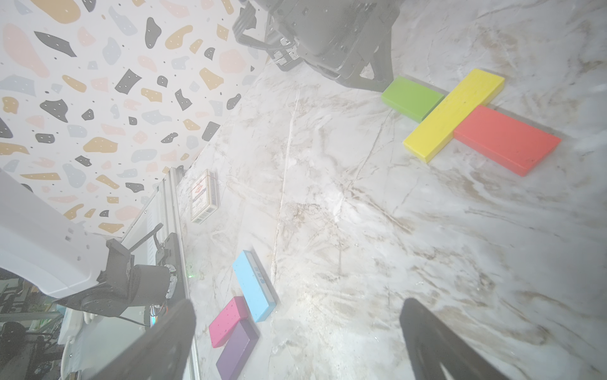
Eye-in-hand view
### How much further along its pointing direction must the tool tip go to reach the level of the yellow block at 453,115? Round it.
~15 centimetres

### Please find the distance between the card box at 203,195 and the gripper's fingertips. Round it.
~37 centimetres

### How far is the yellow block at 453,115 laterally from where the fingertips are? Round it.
Right: 14 centimetres

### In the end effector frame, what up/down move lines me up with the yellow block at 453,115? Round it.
Up: 6 centimetres

